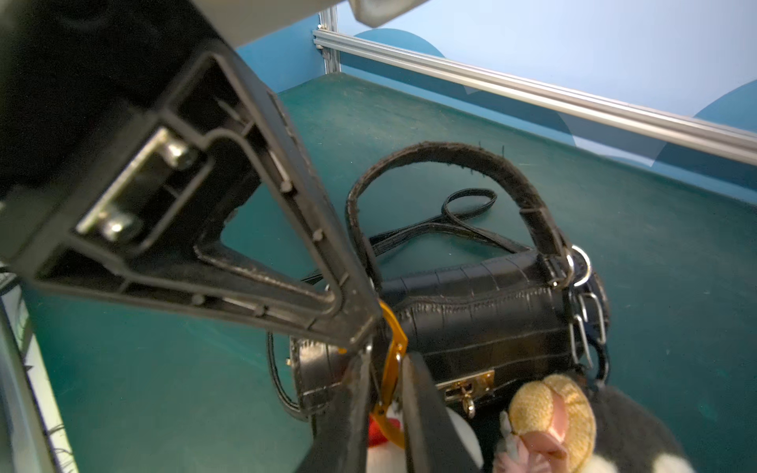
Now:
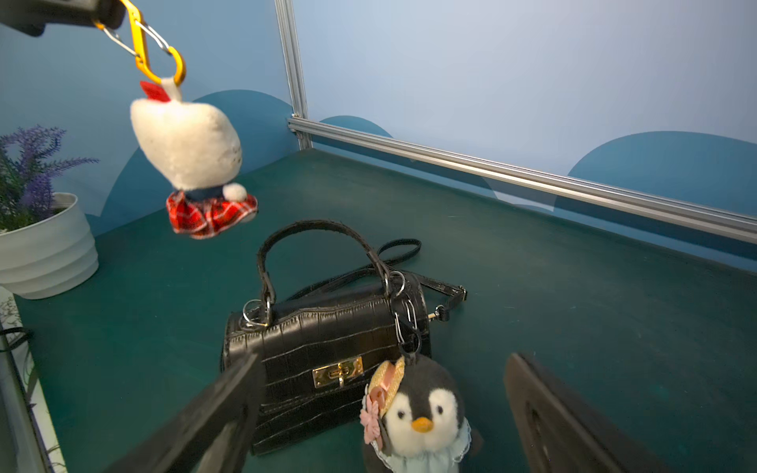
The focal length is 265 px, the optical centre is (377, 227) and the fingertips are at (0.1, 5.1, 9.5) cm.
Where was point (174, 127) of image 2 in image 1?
out of view
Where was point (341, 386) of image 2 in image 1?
[470, 414]
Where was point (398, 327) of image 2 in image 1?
[572, 335]
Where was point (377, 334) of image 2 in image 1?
[527, 340]
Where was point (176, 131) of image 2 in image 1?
out of view
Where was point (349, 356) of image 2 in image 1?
[477, 370]
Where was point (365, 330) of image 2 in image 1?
[512, 336]
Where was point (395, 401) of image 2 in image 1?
[587, 466]
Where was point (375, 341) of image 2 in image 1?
[519, 349]
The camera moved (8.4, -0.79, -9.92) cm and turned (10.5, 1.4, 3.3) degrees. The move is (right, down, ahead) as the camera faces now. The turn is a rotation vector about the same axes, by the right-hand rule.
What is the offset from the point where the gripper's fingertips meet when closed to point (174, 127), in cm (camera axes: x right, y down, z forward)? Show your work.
In image 1: out of view, so can't triangulate
Depth: about 17.4 cm
Right of the camera: about -13.3 cm
Down from the camera: about -6.1 cm
From the fingertips = (right, down, depth) - fingertips = (-13.3, -6.1, 17.4) - (0.1, 5.1, 9.5) = (-13.4, -11.2, 7.9) cm
Would closing now pinch that exact spot? no
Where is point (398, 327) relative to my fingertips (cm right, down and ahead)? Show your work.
In image 1: (572, 335)
Lens distortion: small
Without the rotation = (572, 335) rotated by (-10.5, -1.4, -3.3) degrees = (588, 381)
Shift in x = 588 - 398 = 190 px
Pixels from centre = 588 - 377 = 211 px
Depth = (focal length * move right - pixels from centre * move ahead) / shift = (265 * 8.4 - 211 * (-9.92)) / 190 = (2226 - (-2093.12)) / 190 = 4319.12 / 190 = 22.7 cm
Right of the camera: about 1.9 cm
Down from the camera: about 7.9 cm
From the fingertips = (right, down, depth) - fingertips = (1.9, 7.9, 22.7) - (0.1, 5.1, 9.5) = (1.8, 2.8, 13.2) cm
Would closing now pinch that exact spot? no
